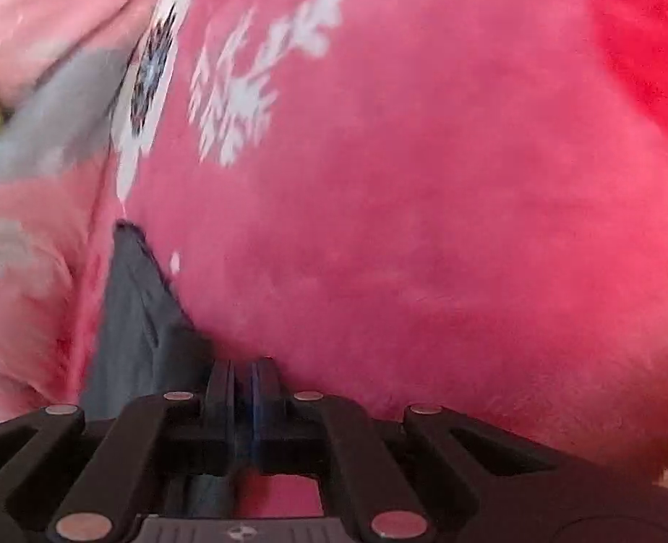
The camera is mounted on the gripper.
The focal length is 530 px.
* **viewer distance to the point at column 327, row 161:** 6.0 in.
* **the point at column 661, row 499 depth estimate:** 2.4 in.
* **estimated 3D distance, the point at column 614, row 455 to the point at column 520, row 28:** 3.3 in.
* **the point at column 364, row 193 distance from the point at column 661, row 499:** 3.9 in.
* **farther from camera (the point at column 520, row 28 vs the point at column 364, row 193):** The point at column 364, row 193.
